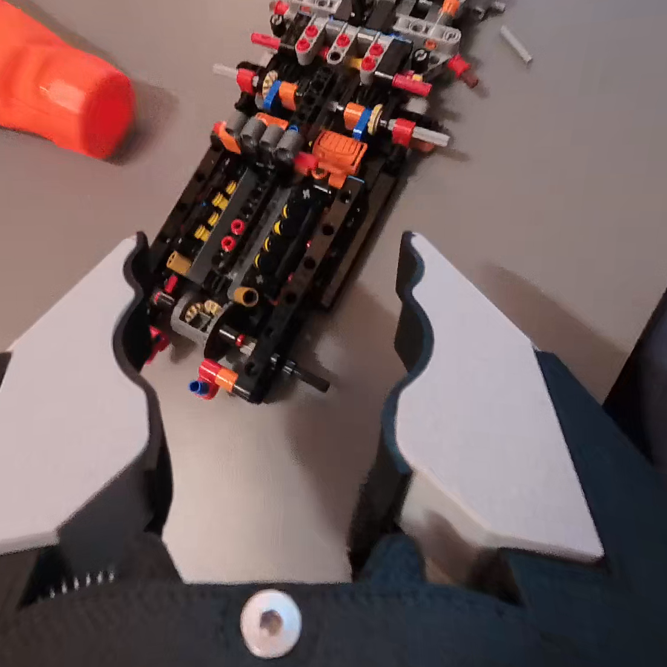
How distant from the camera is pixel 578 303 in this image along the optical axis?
208mm

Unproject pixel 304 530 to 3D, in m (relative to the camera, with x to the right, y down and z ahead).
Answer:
(-0.014, 0.076, 0.199)

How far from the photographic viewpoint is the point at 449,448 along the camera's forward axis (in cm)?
7.6

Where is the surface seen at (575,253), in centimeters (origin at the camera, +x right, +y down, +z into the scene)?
(9.7, -3.4, 21.2)

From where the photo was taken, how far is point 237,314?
0.196 meters

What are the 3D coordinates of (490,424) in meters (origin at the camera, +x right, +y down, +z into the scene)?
(0.023, 0.013, 0.081)

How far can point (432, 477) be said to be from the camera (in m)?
0.072

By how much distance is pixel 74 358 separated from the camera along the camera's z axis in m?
0.083

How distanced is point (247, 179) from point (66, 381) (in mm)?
146

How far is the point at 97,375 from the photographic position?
81mm

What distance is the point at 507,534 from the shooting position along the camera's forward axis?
6.7 cm

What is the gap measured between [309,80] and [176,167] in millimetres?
82

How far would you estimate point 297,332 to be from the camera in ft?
0.680

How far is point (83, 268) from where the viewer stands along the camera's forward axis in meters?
0.234
